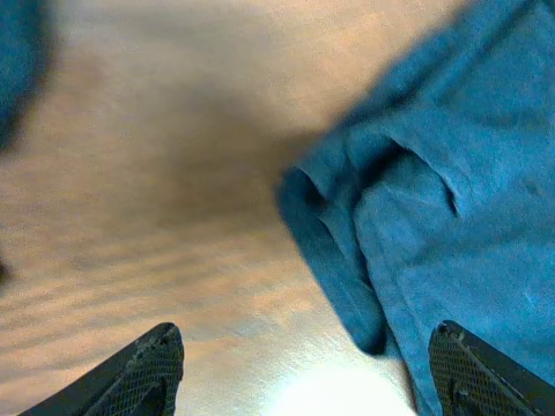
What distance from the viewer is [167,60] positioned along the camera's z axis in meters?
0.248

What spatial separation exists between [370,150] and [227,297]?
0.122 m

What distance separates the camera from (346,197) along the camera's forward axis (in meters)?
0.227

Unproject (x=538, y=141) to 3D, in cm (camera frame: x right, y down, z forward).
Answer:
(17.5, -4.5, 23.7)

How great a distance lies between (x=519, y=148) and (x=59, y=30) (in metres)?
0.308

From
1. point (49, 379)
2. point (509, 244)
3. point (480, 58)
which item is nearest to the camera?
point (49, 379)

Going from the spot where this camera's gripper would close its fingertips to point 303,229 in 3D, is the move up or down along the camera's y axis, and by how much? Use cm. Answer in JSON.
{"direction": "up", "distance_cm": 2.1}

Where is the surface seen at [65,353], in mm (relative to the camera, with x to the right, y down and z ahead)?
(-112, 77, 208)

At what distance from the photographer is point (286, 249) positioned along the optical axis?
0.223 metres

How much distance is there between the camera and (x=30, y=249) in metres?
0.220

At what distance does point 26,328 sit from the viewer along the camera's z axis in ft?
0.691

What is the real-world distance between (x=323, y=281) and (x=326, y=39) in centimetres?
16.2

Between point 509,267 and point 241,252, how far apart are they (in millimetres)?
166

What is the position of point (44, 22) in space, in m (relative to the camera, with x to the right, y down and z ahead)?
(-0.149, -0.119, 0.252)

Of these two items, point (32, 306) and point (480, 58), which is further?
point (480, 58)

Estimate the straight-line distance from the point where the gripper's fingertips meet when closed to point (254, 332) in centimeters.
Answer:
12.4

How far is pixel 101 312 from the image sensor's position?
0.699 feet

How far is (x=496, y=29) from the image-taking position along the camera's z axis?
0.250 m

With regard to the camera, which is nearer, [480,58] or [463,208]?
[463,208]

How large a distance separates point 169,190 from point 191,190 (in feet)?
0.042

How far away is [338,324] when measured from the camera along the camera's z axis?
21.4 centimetres

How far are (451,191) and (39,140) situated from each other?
0.818ft

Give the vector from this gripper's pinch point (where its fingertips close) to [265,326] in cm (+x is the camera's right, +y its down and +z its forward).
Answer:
(-1.4, 3.3, 11.8)

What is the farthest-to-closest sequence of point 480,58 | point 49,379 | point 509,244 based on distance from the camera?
point 480,58 → point 509,244 → point 49,379

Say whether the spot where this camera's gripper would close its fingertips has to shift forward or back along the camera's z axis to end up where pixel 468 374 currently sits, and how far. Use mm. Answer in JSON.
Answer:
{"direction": "back", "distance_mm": 24}

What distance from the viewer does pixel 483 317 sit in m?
0.216

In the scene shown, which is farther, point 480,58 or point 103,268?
point 480,58
